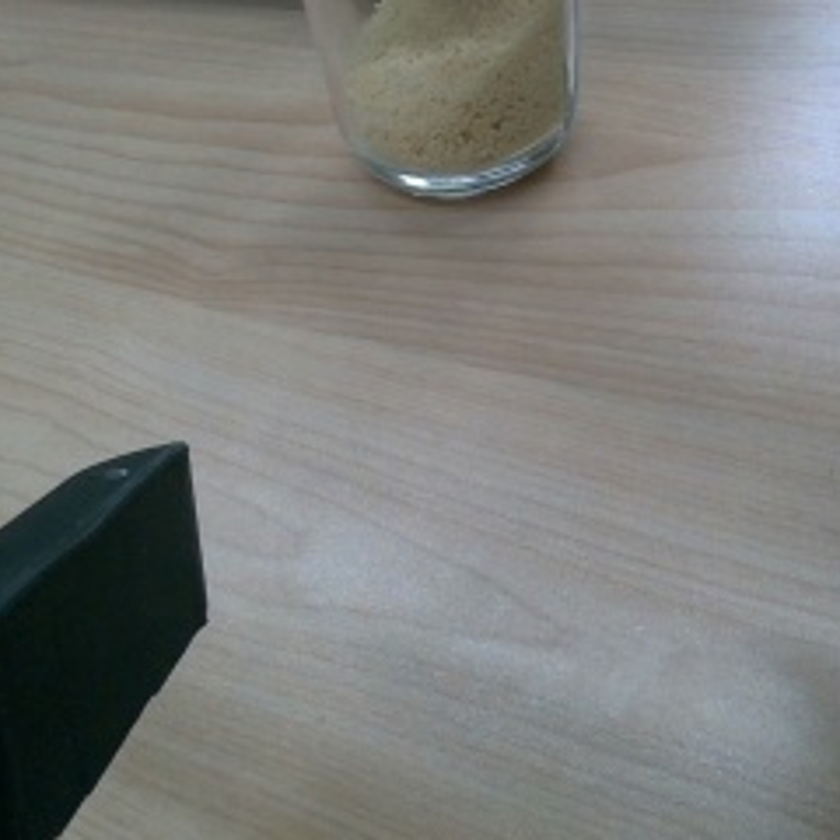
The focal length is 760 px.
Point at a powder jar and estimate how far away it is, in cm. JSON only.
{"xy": [449, 68], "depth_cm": 15.8}
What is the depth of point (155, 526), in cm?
8.0
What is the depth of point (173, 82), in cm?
23.9
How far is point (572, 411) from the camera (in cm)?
14.7
